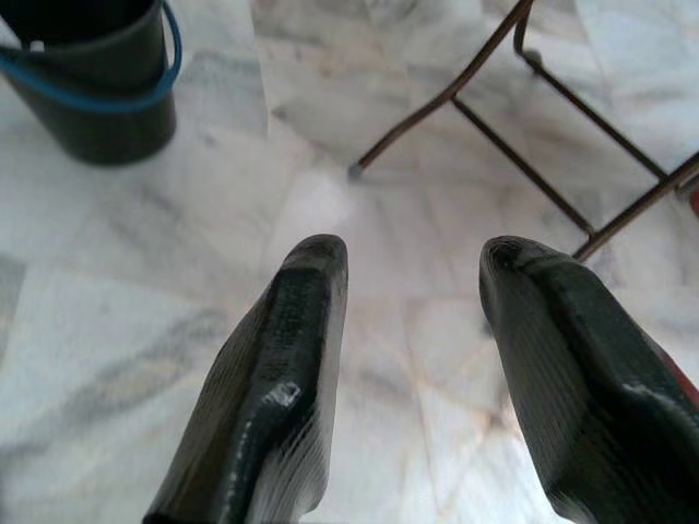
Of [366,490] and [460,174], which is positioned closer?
[366,490]

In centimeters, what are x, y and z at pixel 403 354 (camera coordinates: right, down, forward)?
(10.6, 17.9, 77.4)

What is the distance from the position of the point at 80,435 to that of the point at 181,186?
0.47 metres

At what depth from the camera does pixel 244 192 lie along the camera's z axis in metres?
0.88

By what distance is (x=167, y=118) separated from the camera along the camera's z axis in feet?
2.80

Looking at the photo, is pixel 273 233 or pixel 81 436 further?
pixel 273 233

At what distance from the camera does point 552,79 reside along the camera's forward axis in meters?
0.91

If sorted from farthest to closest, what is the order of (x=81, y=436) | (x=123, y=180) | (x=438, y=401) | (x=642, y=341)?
1. (x=123, y=180)
2. (x=438, y=401)
3. (x=81, y=436)
4. (x=642, y=341)

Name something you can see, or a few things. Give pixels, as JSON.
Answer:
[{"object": "bucket", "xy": [93, 76]}]

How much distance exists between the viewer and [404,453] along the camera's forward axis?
694 mm

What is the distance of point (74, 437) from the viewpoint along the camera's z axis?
640 millimetres

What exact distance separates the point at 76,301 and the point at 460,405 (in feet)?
2.20

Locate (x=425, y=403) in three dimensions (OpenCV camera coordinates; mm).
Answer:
(139, 255, 739)

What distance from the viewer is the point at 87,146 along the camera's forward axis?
32.19 inches

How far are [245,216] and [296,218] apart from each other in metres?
0.10

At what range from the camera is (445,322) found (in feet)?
2.67

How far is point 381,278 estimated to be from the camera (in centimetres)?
83.3

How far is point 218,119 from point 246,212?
24.2 cm
